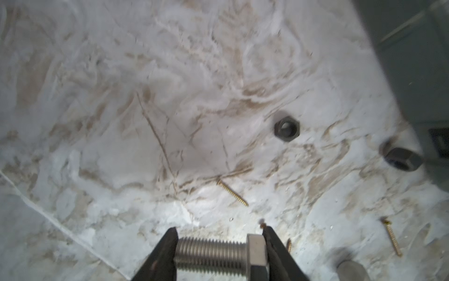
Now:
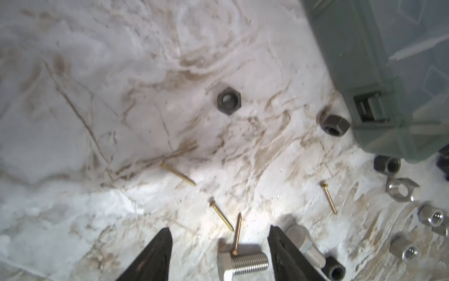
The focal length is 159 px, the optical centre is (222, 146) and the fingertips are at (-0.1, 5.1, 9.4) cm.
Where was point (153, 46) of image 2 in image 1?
[221, 78]
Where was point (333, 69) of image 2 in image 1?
[402, 99]
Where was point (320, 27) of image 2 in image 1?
[389, 57]
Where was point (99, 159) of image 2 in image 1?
[167, 173]
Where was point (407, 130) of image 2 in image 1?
out of view
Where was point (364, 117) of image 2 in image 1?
[443, 153]
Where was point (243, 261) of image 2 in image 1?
out of view
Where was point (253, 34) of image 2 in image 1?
[314, 65]
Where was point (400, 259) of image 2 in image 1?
out of view
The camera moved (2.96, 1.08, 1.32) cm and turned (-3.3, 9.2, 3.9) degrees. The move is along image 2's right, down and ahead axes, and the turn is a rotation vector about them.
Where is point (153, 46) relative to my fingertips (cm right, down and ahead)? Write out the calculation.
In image 1: (221, 78)
Lens distortion: small
Corrected for the turn = (221, 78) rotated by (3.3, -9.2, -3.9) degrees = (190, 67)
Shift in x = 190 - 153 = 37 px
Pixels from centre = 190 - 222 = -32 px
Depth = (focal length * move right - pixels from centre * move ahead) / shift = (159 * 2.96 - (-32) * 1.32) / 37 = (470.64 - (-42.24)) / 37 = 512.88 / 37 = 13.9 cm
Right of the camera ≈ -6.0 cm
Down from the camera ≈ -8.3 cm
Offset = (right, down, depth) - fingertips = (-6.0, -8.3, 13.9) - (-0.1, 5.1, 9.4) = (-5.9, -13.4, 4.5) cm
Between the fingers? no
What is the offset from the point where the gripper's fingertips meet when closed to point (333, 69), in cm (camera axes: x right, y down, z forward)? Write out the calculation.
In image 1: (402, 99)
Lens distortion: small
Corrected for the turn = (402, 99) rotated by (3.3, -9.2, -3.9) degrees = (352, 87)
Shift in x = 352 - 333 = 19 px
Pixels from centre = 352 - 222 = 130 px
Depth = (focal length * move right - pixels from centre * move ahead) / shift = (159 * 2.96 - 130 * 1.32) / 19 = (470.64 - 171.6) / 19 = 299.04 / 19 = 15.7 cm
Right of the camera ≈ 11.1 cm
Down from the camera ≈ -7.2 cm
Offset = (right, down, depth) - fingertips = (11.1, -7.2, 15.7) - (-0.1, 5.1, 9.4) = (11.2, -12.3, 6.3) cm
Between the fingers? no
